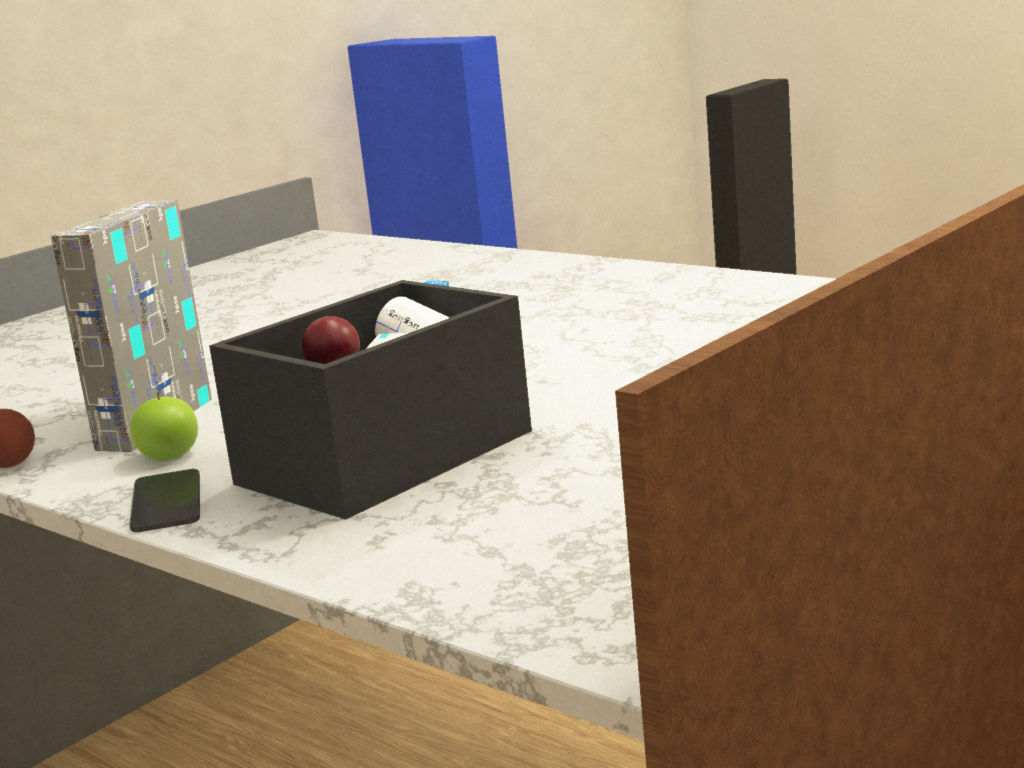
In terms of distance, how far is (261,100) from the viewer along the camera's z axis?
14.020 feet

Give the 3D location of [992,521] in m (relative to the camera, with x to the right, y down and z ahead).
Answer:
(0.513, 0.147, 1.554)

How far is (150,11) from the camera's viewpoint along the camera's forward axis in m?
4.06

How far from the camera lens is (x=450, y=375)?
164.3 centimetres

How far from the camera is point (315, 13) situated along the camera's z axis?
14.096 feet

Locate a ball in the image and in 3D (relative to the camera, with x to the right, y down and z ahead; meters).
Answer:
[329,340], at (-0.207, -0.049, 1.651)

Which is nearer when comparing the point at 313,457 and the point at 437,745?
the point at 313,457

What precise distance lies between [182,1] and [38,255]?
173.4 centimetres

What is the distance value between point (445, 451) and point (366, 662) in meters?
1.42

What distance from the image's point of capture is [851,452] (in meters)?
1.29

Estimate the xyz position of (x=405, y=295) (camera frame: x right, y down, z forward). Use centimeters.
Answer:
(-13.4, -11.1, 182.7)

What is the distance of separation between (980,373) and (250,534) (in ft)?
2.54

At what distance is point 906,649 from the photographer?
1.43m

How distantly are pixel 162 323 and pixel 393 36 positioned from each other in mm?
2726

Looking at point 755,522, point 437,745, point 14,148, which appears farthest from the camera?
point 14,148

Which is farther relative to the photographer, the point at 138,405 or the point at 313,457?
the point at 138,405

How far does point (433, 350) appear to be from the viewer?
5.307 ft

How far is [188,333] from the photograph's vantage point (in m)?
1.95
